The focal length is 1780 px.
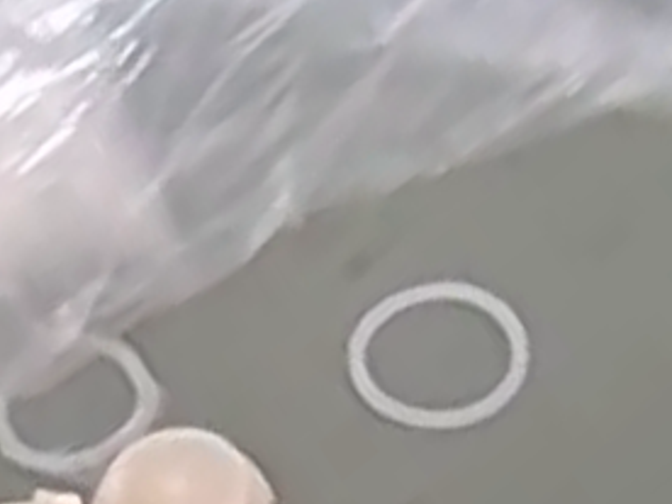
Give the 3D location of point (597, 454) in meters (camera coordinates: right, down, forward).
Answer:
(0.080, 0.062, 0.555)

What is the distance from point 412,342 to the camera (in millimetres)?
586

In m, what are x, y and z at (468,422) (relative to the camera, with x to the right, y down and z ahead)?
(0.042, 0.054, 0.568)

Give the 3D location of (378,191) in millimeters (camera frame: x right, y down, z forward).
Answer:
(15, -21, 621)

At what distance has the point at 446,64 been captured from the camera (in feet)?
2.040

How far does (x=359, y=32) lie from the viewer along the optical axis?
594 millimetres

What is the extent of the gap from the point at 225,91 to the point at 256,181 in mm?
33

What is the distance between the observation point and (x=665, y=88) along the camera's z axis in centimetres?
63.4

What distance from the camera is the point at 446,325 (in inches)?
23.19

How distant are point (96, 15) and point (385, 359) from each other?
14.6 cm

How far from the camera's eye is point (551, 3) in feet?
2.066

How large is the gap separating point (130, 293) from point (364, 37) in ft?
0.382

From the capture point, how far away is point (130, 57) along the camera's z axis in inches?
22.04

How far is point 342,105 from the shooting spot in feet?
1.943

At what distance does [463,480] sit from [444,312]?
0.204 feet

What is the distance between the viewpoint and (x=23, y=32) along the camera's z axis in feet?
1.925
